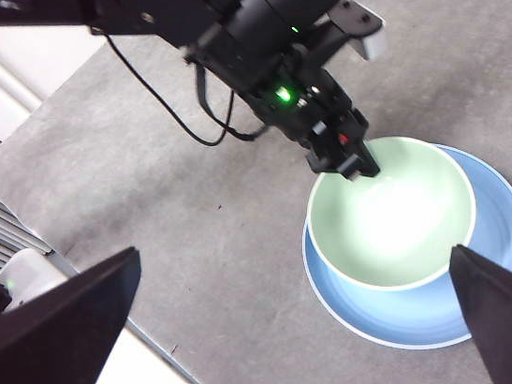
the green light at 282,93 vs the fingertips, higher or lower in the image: higher
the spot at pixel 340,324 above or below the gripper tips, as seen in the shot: below
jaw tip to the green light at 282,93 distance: 0.20 meters
